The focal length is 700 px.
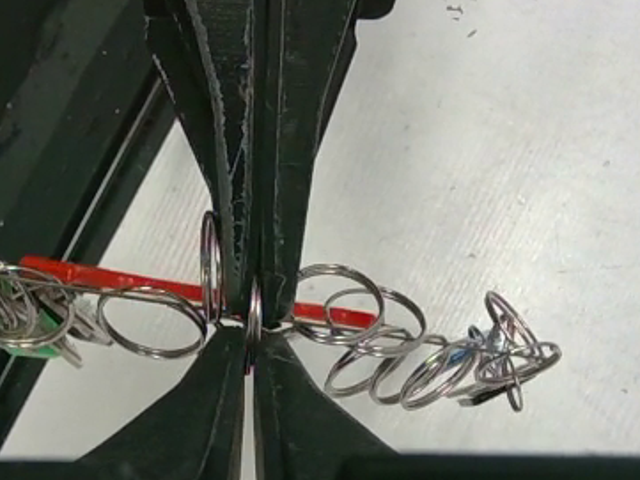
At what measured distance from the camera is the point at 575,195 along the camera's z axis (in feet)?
1.215

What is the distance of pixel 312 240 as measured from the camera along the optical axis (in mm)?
369

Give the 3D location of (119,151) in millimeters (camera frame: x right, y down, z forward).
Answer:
(-111, -49, 380)

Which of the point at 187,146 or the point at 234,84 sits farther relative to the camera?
the point at 187,146

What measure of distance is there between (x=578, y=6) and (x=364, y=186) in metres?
0.150

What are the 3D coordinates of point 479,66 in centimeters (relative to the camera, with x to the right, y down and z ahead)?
(8.4, -9.2, 38.1)

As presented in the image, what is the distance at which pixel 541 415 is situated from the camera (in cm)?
35.4

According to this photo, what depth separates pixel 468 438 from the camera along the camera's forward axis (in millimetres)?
353

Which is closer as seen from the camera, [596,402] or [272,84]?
[272,84]

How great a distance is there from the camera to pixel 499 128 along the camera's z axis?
376 mm

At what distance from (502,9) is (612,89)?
0.071 meters

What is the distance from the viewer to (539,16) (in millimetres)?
384

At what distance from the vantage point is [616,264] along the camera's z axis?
0.365m

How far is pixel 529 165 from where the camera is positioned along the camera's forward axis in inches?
14.68

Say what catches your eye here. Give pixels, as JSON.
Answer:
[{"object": "thin red band", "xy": [98, 277]}, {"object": "green key cap", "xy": [39, 351]}]

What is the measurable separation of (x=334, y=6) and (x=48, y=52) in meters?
0.317

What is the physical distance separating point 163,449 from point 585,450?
0.319 metres
